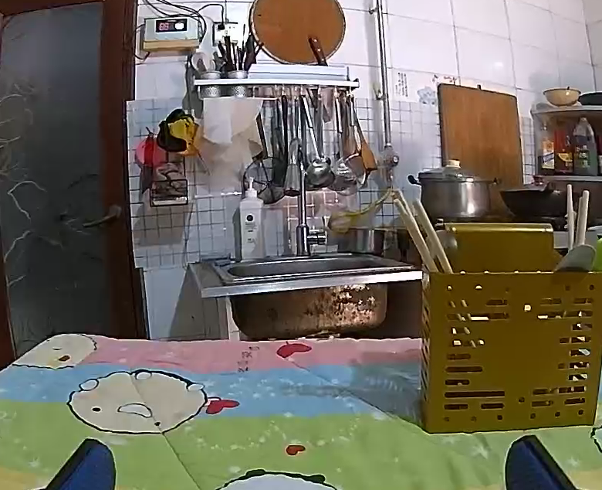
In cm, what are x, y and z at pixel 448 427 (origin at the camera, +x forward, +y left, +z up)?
(34.9, -11.9, -14.3)

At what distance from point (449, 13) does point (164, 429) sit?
82.38 inches

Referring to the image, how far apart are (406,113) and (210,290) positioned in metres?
1.160

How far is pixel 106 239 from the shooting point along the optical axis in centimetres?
159.6

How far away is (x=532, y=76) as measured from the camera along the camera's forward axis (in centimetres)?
203.9

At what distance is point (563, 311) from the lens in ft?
1.084

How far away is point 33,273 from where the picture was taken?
5.047 ft

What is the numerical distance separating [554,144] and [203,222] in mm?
1621

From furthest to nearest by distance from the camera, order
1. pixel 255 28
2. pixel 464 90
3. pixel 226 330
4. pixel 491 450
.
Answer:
pixel 464 90
pixel 255 28
pixel 226 330
pixel 491 450

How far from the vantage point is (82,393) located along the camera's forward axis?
16.61 inches

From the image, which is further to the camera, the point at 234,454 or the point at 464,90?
the point at 464,90

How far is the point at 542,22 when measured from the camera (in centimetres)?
205.2

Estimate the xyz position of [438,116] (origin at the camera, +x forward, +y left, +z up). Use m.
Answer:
(1.894, -0.568, 0.548)

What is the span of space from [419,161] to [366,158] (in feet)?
0.873

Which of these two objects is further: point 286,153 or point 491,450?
point 286,153

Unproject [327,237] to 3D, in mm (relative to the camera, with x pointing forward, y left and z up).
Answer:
(1736, -96, 28)

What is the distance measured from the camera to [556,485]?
7.7cm

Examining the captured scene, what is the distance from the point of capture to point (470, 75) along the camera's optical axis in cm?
193.6

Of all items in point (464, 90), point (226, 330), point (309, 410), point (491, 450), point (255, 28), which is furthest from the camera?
point (464, 90)

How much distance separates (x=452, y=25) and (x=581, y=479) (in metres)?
2.066

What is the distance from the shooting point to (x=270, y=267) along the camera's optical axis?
57.86 inches

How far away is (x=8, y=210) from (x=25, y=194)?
88 mm
